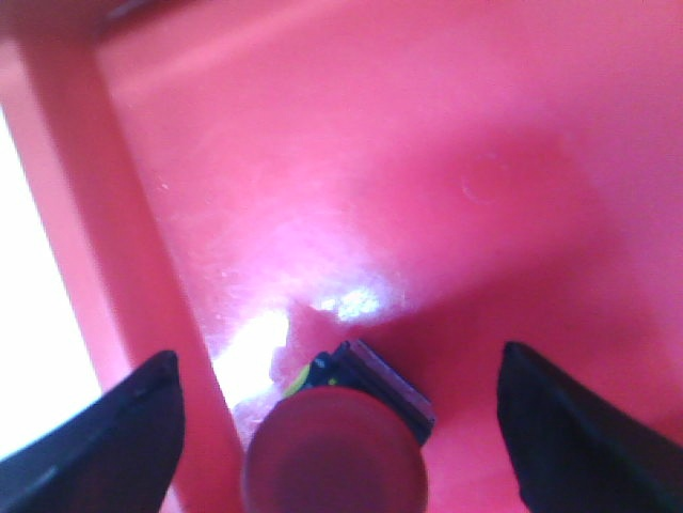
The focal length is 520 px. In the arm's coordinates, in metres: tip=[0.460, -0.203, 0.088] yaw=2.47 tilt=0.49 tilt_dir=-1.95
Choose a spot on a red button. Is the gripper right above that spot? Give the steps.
Red button: pixel (336, 450)
Spot straight below the gripper: (351, 388)
Gap right in the image ≈ -0.001 m
Gap up in the image ≈ -0.008 m
Image right, in the arm's axes = (cos(yaw), sin(yaw)) = (cos(2.47), sin(2.47)) = (-0.783, 0.622)
Image up, in the arm's axes = (-sin(yaw), cos(yaw)) = (-0.622, -0.783)
Move = gap right × image right + gap up × image up = -0.001 × (-0.783, 0.622) + (-0.008) × (-0.622, -0.783) = (0.006, 0.006) m
Target = tip + move = (0.460, -0.203) + (0.006, 0.006) = (0.466, -0.197) m
Distance to move = √(0.006² + 0.006²) = 0.008 m
Lined up (within 0.02 m)? 0.008 < 0.02, so yes
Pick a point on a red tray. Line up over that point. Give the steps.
Red tray: pixel (448, 172)
Spot straight below the gripper: (351, 388)
Gap right in the image ≈ 0.026 m
Gap up in the image ≈ 0.063 m
Image right, in the arm's axes = (cos(yaw), sin(yaw)) = (cos(2.47), sin(2.47)) = (-0.783, 0.622)
Image up, in the arm's axes = (-sin(yaw), cos(yaw)) = (-0.622, -0.783)
Move = gap right × image right + gap up × image up = 0.026 × (-0.783, 0.622) + 0.063 × (-0.622, -0.783) = (-0.060, -0.033) m
Target = tip + move = (0.460, -0.203) + (-0.060, -0.033) = (0.400, -0.236) m
Distance to move = √((-0.060)² + (-0.033)²) = 0.068 m
Lined up to begin with (within 0.02 m)? 0.068 ≥ 0.02, so no
